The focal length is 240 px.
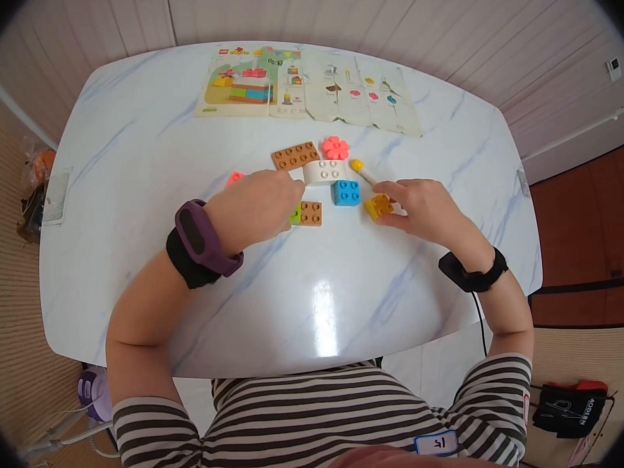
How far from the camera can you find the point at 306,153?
0.331 meters

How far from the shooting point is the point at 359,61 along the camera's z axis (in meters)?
0.406

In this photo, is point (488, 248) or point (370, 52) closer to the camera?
point (488, 248)

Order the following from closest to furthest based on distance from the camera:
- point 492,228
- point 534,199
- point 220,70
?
point 220,70 → point 492,228 → point 534,199

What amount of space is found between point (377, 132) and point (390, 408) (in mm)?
409

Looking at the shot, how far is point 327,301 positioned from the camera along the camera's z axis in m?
0.310

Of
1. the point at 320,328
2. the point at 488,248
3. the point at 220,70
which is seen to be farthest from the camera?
the point at 220,70

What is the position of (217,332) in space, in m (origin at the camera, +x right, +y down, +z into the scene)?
(-0.121, 0.127, 0.274)

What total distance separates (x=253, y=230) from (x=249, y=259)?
109 mm

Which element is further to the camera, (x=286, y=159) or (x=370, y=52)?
(x=370, y=52)

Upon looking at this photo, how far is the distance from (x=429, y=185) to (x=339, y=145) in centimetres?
14.6

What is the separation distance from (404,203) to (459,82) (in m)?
0.587

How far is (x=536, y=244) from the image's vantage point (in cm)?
46.8

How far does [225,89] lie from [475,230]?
16.75 inches

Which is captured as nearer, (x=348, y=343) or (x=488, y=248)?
(x=488, y=248)

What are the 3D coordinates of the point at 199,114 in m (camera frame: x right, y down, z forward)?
(-0.175, -0.187, 0.312)

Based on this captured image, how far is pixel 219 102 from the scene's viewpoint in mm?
324

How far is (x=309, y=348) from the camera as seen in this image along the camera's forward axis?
0.296m

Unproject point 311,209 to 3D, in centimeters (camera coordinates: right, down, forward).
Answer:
(-0.1, -3.2, 31.7)

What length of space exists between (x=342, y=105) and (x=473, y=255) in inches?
12.40

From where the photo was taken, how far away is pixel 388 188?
0.949ft

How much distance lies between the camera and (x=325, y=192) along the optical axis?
1.101 ft

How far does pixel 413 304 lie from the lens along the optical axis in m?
0.340
